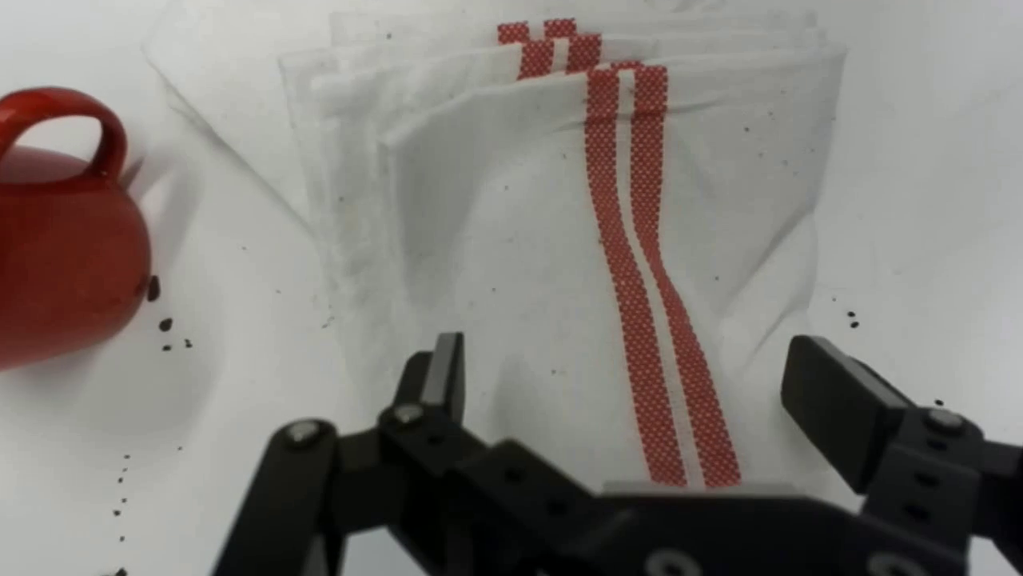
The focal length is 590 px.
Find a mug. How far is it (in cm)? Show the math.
Location: (73, 225)
Endpoints: (75, 91), (75, 350)
Size in pixels = 350 - 91 = 259 px
True size: about 9.3 cm
Distance = focal length * true size / size in pixels = 590 * 9.3 / 259 = 21.2 cm
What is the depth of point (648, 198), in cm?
18.5
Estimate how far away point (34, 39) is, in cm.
23.7
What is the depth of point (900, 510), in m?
0.09
